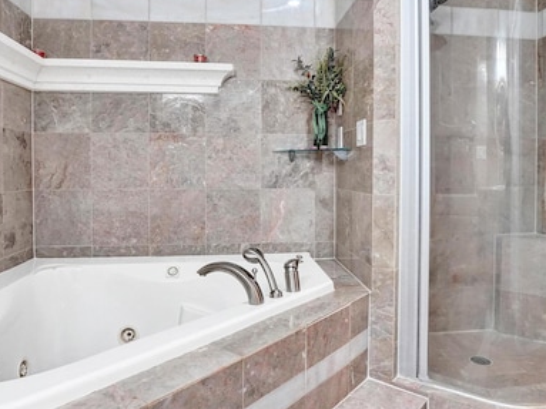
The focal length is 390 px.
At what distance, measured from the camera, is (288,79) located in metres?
2.12

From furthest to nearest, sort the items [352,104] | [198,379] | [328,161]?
[328,161], [352,104], [198,379]

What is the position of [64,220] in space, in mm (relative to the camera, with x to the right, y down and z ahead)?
(-1088, 71, 2097)

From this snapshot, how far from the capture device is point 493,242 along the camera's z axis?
1.82 meters

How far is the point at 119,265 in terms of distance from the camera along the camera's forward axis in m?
1.90

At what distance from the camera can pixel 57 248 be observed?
212cm

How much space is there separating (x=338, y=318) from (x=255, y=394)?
438 millimetres

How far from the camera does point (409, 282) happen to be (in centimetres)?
160

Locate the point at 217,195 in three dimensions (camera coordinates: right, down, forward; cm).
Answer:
(-30, -6, 215)

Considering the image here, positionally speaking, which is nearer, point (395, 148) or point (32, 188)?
point (395, 148)

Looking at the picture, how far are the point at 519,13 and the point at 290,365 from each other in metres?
1.86

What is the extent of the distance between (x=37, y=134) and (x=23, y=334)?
1026mm

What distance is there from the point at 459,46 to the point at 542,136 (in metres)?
0.57

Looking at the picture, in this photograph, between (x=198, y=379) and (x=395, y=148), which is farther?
(x=395, y=148)

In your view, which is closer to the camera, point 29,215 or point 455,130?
point 455,130

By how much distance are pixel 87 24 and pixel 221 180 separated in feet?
3.58

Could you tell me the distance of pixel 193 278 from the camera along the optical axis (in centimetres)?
182

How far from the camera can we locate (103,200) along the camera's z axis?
2097 mm

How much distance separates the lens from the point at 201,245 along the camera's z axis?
85.4 inches

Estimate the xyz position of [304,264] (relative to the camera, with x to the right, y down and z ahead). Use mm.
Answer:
(158, 284, 1933)

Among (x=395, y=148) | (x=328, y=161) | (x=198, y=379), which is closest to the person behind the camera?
(x=198, y=379)

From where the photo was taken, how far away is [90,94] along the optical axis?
6.65 feet

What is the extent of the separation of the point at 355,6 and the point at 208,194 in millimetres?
1220
